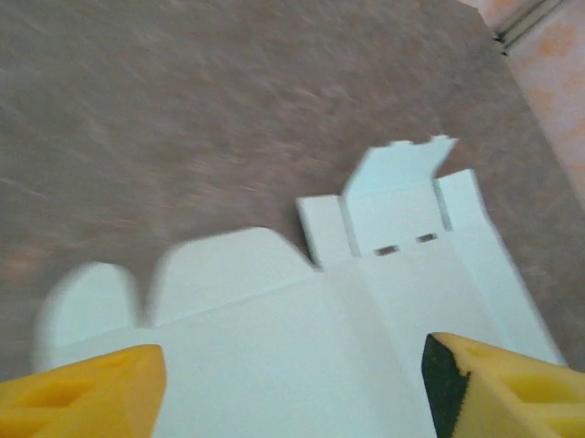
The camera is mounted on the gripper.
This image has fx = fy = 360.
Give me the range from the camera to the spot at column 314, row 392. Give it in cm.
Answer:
About 19.3 centimetres
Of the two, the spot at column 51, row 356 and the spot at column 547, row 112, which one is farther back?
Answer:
The spot at column 547, row 112
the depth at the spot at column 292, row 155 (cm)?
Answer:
About 25.4 centimetres
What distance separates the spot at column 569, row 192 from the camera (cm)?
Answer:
About 43.2 centimetres
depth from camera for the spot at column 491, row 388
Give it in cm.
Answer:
About 6.5 centimetres
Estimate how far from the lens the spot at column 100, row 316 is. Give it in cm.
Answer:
About 16.2 centimetres
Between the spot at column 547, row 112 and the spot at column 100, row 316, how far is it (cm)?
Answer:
About 65.5 centimetres
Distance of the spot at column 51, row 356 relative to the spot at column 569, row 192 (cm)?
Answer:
About 53.0 centimetres
